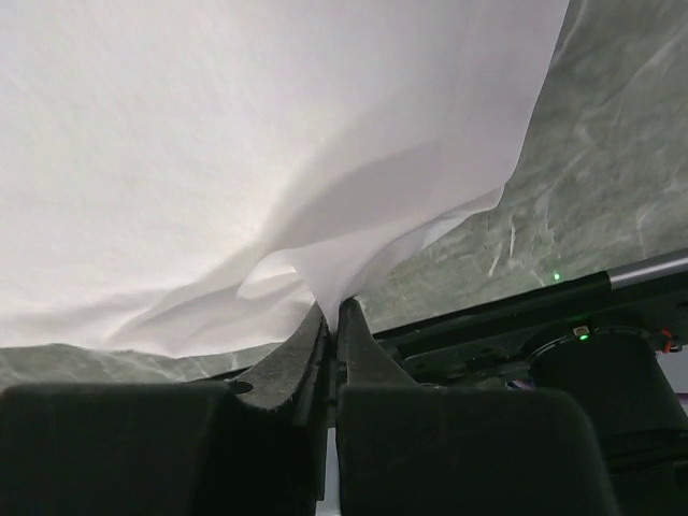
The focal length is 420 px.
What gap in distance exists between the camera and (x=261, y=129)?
0.138 meters

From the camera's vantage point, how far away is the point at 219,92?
0.419 ft

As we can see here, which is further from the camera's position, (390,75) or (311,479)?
(390,75)

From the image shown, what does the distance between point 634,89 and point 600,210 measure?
55mm

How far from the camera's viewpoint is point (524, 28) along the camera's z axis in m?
0.116

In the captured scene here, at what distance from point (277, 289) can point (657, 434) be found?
0.591 feet

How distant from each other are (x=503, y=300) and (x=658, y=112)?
0.113 meters

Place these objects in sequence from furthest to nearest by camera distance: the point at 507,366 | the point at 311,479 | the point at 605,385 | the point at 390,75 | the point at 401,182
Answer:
the point at 507,366
the point at 605,385
the point at 401,182
the point at 390,75
the point at 311,479

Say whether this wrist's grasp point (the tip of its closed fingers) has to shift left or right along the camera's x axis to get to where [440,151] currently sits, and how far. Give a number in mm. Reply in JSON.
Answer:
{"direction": "right", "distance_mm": 36}

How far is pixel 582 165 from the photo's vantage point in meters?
0.155

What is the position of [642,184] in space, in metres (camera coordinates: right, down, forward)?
(0.114, -0.028, 0.164)

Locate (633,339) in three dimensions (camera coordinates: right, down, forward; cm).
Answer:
(14.2, 4.2, 21.1)

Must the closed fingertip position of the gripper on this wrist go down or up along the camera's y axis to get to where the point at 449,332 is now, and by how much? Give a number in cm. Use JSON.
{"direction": "down", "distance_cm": 2.5}

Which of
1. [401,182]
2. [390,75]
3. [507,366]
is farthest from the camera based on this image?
[507,366]

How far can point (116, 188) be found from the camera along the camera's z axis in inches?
6.02

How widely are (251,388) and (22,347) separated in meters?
0.240

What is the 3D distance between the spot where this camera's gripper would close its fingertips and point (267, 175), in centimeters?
5.4

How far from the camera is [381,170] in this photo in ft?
0.495

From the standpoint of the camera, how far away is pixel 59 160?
0.469ft

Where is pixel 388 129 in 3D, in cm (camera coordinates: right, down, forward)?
(1.2, -4.2, 14.0)

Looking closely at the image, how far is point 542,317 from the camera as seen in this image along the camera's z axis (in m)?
0.224

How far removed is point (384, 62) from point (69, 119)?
0.327ft

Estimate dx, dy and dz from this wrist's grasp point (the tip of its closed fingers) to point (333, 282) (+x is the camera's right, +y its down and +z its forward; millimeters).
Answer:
(-1, -9, 4)

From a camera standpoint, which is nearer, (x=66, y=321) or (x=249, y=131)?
(x=249, y=131)

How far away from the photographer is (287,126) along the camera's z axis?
0.450 feet

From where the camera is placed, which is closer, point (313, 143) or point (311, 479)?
point (311, 479)

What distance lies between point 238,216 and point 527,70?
11.3cm
